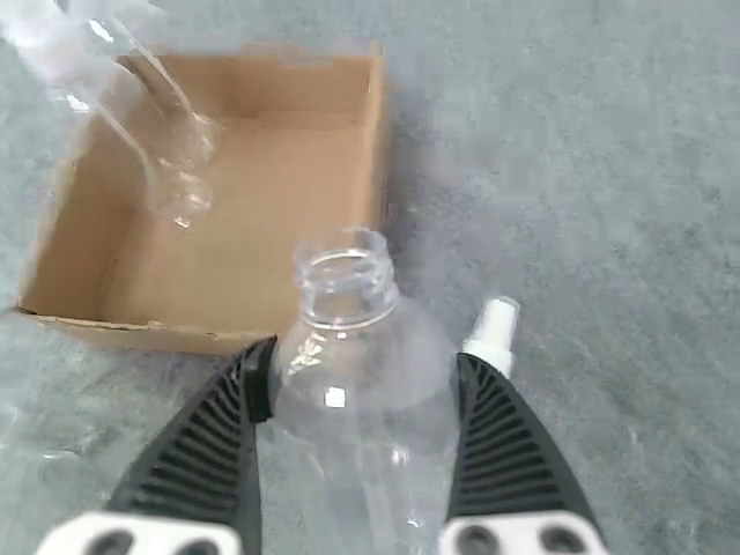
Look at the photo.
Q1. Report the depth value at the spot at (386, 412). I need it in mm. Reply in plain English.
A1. The distance from the camera to the spot at (386, 412) is 115 millimetres.

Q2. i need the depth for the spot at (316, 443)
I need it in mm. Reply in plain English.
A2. The spot at (316, 443) is at a depth of 119 millimetres.

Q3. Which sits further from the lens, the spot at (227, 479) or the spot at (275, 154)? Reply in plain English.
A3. Of the spot at (275, 154) and the spot at (227, 479), the one with the larger depth is the spot at (275, 154).

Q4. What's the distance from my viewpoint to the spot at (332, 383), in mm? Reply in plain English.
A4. The spot at (332, 383) sits 115 millimetres from the camera.

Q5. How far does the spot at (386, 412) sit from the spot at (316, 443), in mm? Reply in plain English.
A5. A string stretched from the spot at (316, 443) to the spot at (386, 412) would measure 18 millimetres.

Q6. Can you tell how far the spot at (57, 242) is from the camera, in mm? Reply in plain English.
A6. The range from the camera to the spot at (57, 242) is 265 millimetres.

